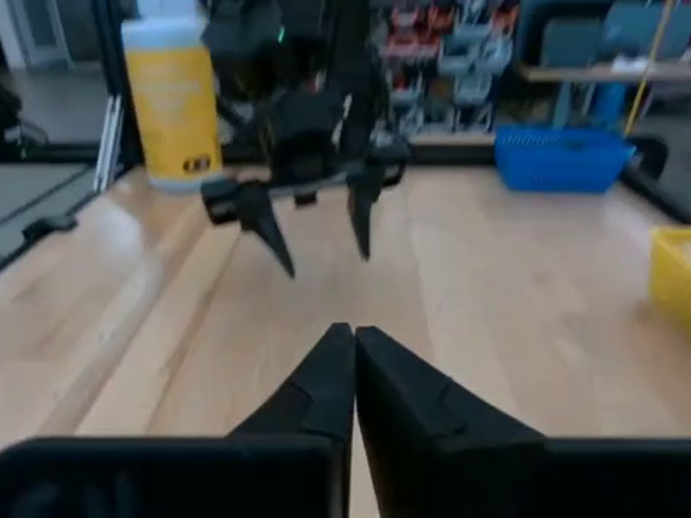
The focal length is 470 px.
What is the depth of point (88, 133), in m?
0.782
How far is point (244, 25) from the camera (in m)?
0.354
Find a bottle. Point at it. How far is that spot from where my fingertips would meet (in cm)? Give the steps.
Where the fingertips would meet: pixel (349, 343), depth: about 10.9 cm
Bottle: pixel (169, 65), depth: about 57.6 cm
Forward = object depth - fingertip depth = 57.6 - 10.9 = 46.7 cm
Right of the fingertips: about -17.6 cm
Down from the fingertips: about -26.3 cm
Straight-line distance = sqrt(forward^2 + right^2 + down^2) = sqrt(46.7^2 + (-17.6)^2 + (-26.3)^2) = 56.4 cm
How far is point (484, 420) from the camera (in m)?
0.062
